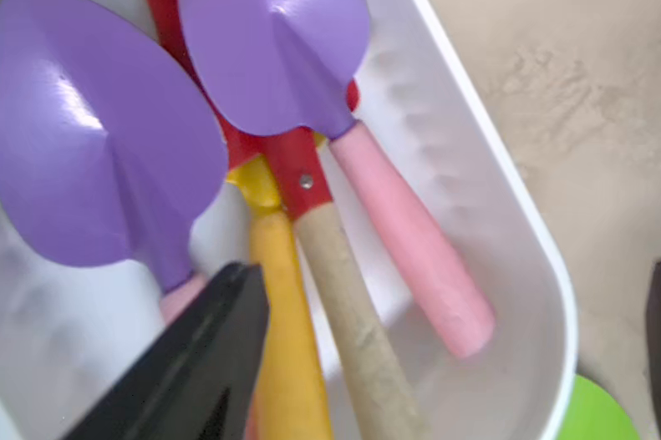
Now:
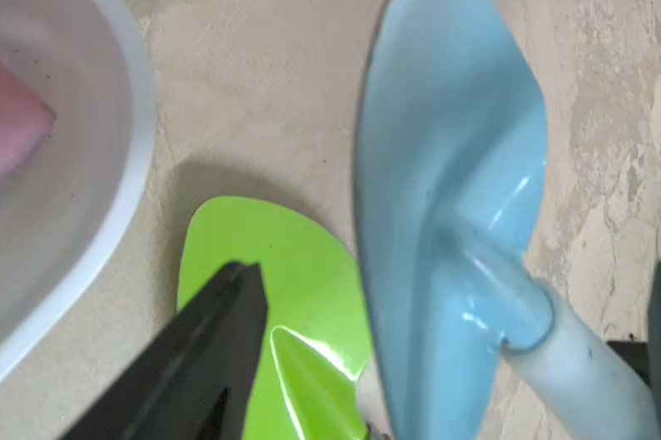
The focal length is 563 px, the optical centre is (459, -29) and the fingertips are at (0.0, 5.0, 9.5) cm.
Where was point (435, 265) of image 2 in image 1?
out of view
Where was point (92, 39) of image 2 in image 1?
[537, 277]
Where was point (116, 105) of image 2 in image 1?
[547, 327]
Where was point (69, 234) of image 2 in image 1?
[517, 404]
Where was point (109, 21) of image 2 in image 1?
[553, 268]
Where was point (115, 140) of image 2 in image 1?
[544, 346]
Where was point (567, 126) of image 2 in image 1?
out of view
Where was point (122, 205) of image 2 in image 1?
[560, 404]
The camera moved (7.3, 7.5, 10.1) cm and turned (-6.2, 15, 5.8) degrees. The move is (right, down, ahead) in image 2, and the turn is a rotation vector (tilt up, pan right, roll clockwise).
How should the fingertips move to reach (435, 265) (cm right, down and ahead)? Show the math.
In image 1: out of view, so can't triangulate
Depth by eye ≈ 10.8 cm
Right of the camera ≈ -0.5 cm
Down from the camera ≈ 5.3 cm
Offset = (right, down, depth) − fingertips = (-0.5, 5.3, 10.8) − (0.0, 5.0, 9.5) = (-0.5, 0.3, 1.3) cm
If I closed now, would that point be between the fingertips? maybe
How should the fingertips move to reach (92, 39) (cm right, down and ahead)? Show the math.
In image 1: (537, 277)
Lens distortion: small
Without the rotation = (537, 277) rotated by (6.2, -15, -5.8) degrees = (415, 198)
Parallax in x = 415 − 92 = 323 px
Pixels from centre = 415 − 459 = -44 px
Depth = (focal length × move right − pixels from centre × move ahead) ÷ parallax = (563 × 7.3 − (-44) × 10.1) ÷ 323 = (4109.9 − (-444.4)) ÷ 323 = 4554.3 ÷ 323 = 14.1 cm
Right of the camera = (x − centre x) × depth ÷ focal length = (92 − 459) × 14.1 ÷ 563 = -9.2 cm
Down from the camera = (y − centre y) × depth ÷ focal length = (39 − (-29)) × 14.1 ÷ 563 = 1.7 cm
Offset = (right, down, depth) − fingertips = (-9.2, 1.7, 14.1) − (0.0, 5.0, 9.5) = (-9.2, -3.3, 4.6) cm
If I closed now, would that point be between the fingertips? no
